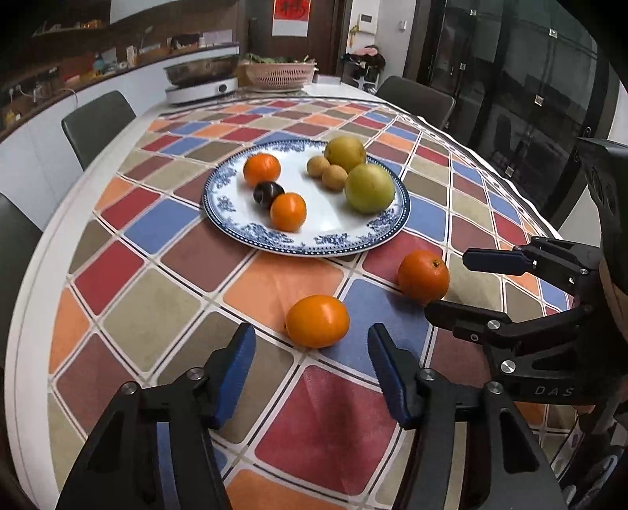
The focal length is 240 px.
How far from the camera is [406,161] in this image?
33.7 centimetres

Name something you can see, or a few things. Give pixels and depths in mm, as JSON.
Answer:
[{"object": "smaller orange", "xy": [316, 321], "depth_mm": 131}, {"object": "metal pan", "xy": [202, 80], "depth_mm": 509}, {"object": "blue-patterned white plate", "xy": [337, 231], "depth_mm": 206}, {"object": "larger orange", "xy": [422, 277], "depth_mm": 154}, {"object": "checked multicoloured cloth", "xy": [325, 416], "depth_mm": 119}, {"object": "dark plum", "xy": [268, 193], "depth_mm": 206}]

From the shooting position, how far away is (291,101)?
21.46 inches

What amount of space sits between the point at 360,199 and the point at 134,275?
0.212 m

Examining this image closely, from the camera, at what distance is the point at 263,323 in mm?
154

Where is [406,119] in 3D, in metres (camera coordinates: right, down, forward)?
(0.265, -0.411, 0.545)

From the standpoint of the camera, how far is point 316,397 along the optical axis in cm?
12.6

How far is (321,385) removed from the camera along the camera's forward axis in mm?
132

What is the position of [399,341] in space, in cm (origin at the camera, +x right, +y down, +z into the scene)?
(6.0, 5.1, 15.2)

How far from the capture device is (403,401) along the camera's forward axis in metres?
0.065

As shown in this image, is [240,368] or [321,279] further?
[321,279]

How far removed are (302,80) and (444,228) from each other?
2.252 ft

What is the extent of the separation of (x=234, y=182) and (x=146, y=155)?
23.4 centimetres

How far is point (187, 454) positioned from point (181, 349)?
10.9 centimetres

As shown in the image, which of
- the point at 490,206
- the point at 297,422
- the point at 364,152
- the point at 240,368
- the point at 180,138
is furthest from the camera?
the point at 180,138

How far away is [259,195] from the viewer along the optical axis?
0.209m

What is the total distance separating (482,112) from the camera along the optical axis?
37.87 inches

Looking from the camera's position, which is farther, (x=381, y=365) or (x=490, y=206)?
(x=490, y=206)
